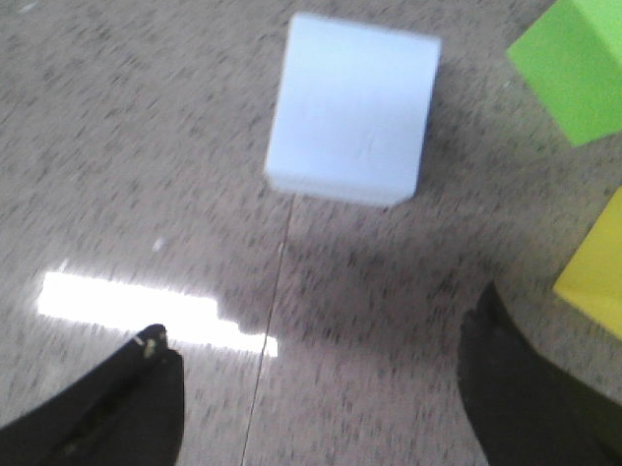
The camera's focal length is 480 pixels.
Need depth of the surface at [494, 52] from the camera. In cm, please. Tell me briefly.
Estimated at 24.9 cm.
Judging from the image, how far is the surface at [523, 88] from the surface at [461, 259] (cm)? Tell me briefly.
approx 9.3 cm
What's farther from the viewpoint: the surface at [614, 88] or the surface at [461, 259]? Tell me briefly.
The surface at [461, 259] is more distant.
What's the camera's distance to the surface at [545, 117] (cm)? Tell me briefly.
Roughly 24.8 cm from the viewpoint.
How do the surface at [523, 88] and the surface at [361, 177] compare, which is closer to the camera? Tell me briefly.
Looks like the surface at [361, 177].
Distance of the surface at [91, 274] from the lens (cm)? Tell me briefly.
24.1 cm.
